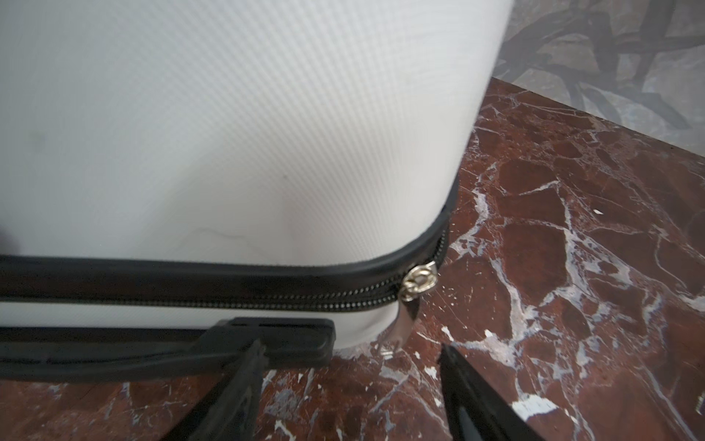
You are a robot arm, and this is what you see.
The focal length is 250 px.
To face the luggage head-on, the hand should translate 1.0 in left and 3.0 in up.
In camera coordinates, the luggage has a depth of 2.2 in.
